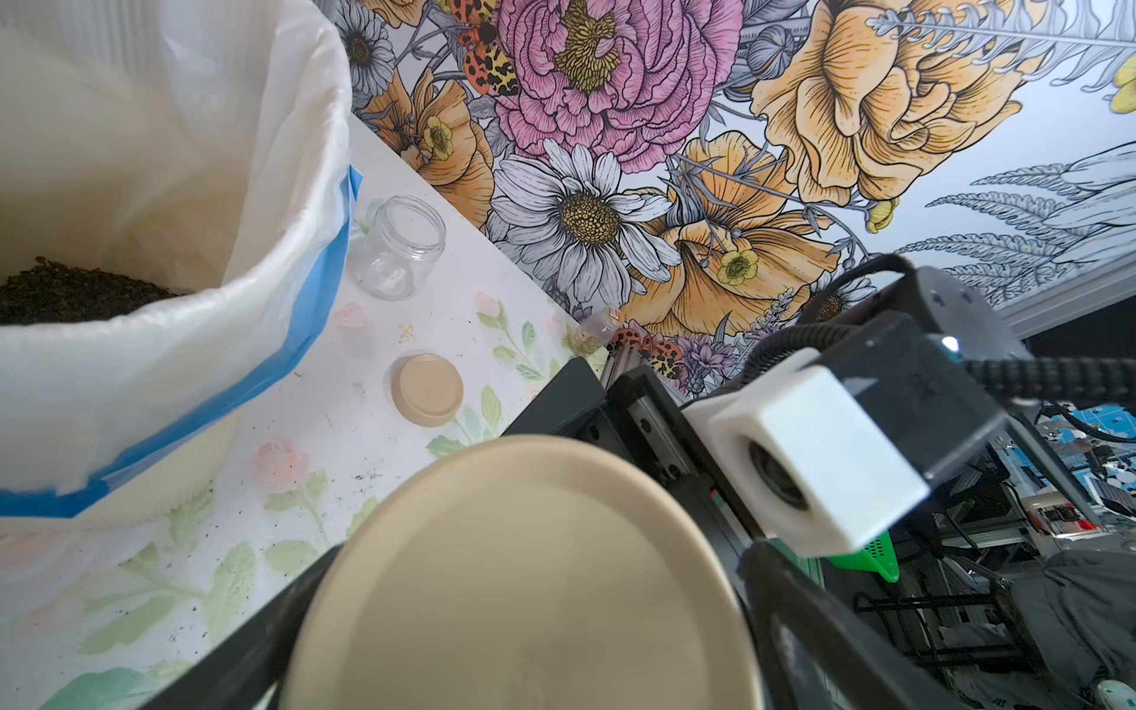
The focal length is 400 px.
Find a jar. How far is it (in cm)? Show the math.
Location: (400, 247)
Opposite edges: (383, 298), (416, 197)
Apparent span = √((416 − 383)² + (298 − 197)²) = 106 px
Real span ≈ 12.5 cm
Depth = focal length × real span ÷ apparent span = 400 × 12.5 ÷ 106 = 47.2 cm
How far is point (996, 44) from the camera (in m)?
0.427
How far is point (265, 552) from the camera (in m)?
0.330
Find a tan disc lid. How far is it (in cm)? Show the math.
Location: (428, 390)
Opposite edges: (405, 418), (450, 362)
Apparent span = √((450 − 405)² + (418 − 362)²) = 72 px
Real span ≈ 8.2 cm
Depth = focal length × real span ÷ apparent span = 400 × 8.2 ÷ 72 = 45.6 cm
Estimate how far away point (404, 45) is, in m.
0.620
